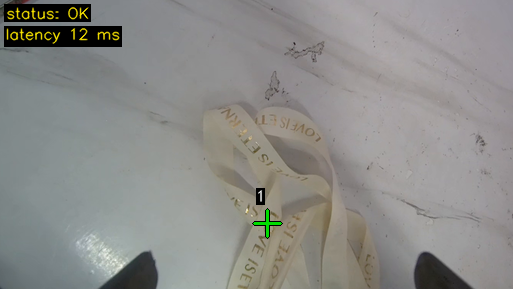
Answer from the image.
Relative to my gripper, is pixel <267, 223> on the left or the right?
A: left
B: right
A: left
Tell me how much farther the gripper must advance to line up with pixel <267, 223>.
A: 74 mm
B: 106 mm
B: 106 mm
